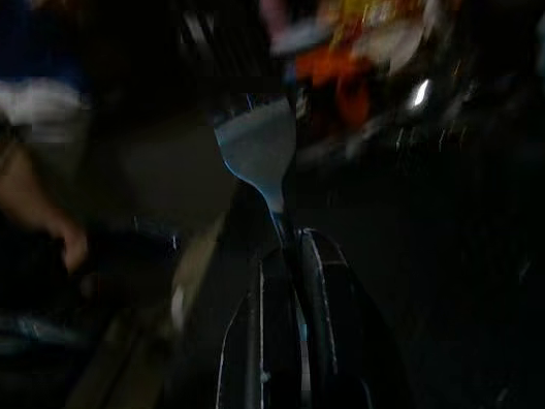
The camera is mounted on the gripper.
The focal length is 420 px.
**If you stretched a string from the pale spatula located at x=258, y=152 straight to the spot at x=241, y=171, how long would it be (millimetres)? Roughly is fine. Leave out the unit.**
8

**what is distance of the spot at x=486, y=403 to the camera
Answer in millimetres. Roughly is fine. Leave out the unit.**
239

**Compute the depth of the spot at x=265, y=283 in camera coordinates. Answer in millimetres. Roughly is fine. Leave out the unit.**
84

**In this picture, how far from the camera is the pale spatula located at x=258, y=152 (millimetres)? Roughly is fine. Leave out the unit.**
122

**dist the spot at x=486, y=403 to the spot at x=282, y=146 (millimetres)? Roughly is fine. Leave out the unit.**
207

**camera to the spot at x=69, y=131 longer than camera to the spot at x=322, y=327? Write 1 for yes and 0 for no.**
1

